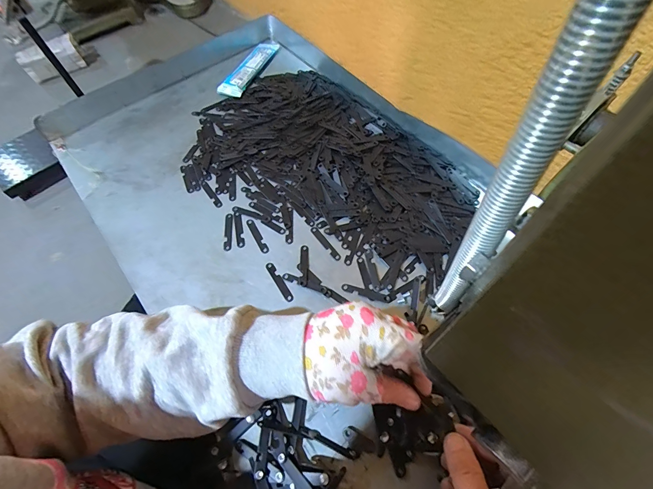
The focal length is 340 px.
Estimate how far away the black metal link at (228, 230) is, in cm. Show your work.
Opposite edges: (229, 213), (227, 251)
Actual size ≈ 4.6 cm
Size in pixels = √((229 − 227)² + (251 − 213)²) = 38 px
Depth = focal length × actual size ÷ size in pixels = 340 × 4.6 ÷ 38 = 41.2 cm
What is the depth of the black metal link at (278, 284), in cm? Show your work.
Opposite edges: (268, 263), (291, 301)
Actual size ≈ 4.9 cm
Size in pixels = √((291 − 268)² + (301 − 263)²) = 44 px
Depth = focal length × actual size ÷ size in pixels = 340 × 4.9 ÷ 44 = 37.9 cm
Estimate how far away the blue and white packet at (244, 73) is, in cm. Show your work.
Opposite edges: (274, 42), (225, 96)
Actual size ≈ 11.9 cm
Size in pixels = √((274 − 225)² + (96 − 42)²) = 73 px
Depth = focal length × actual size ÷ size in pixels = 340 × 11.9 ÷ 73 = 55.4 cm
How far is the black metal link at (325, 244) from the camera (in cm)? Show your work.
Opposite edges: (312, 227), (339, 259)
Actual size ≈ 4.9 cm
Size in pixels = √((339 − 312)² + (259 − 227)²) = 42 px
Depth = focal length × actual size ÷ size in pixels = 340 × 4.9 ÷ 42 = 39.7 cm
